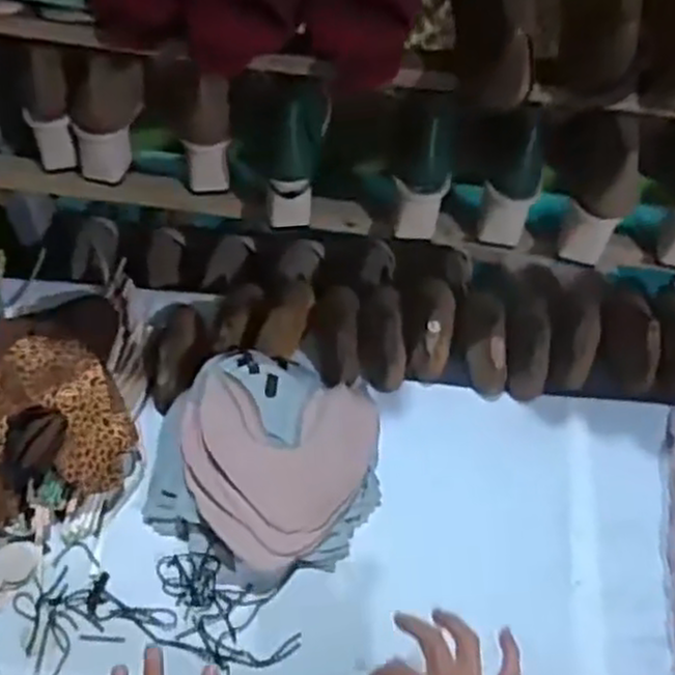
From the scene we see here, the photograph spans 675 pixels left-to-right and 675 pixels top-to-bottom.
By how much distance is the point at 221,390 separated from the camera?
2.582 ft

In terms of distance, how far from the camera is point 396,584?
746 millimetres

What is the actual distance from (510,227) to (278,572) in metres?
0.427

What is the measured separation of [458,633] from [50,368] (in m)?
0.478

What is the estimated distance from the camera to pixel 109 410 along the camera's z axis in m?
0.774

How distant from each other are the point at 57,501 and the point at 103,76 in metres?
0.442

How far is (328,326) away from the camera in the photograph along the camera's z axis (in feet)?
2.917

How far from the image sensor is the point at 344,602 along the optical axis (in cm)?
72.8

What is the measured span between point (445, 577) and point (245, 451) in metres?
0.238

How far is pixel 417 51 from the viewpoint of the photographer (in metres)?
0.694

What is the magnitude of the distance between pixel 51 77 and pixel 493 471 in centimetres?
62.0

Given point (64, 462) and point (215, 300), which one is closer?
point (64, 462)

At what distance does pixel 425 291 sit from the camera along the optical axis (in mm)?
941

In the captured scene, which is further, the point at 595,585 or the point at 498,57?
the point at 595,585

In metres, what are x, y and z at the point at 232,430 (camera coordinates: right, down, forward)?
(-0.108, 0.097, 0.770)

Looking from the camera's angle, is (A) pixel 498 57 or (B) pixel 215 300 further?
(B) pixel 215 300

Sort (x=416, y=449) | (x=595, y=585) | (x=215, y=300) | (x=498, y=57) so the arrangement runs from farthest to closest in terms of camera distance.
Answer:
(x=215, y=300), (x=416, y=449), (x=595, y=585), (x=498, y=57)

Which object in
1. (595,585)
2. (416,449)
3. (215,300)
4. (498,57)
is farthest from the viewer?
(215,300)

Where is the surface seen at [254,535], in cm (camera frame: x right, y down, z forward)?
(-8.1, 19.4, 72.2)

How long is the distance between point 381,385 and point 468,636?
1.081 ft

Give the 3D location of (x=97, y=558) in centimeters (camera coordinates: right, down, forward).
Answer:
(-24.4, 22.4, 73.5)

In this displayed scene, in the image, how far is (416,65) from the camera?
0.702 m

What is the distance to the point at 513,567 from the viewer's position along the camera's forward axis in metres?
0.760
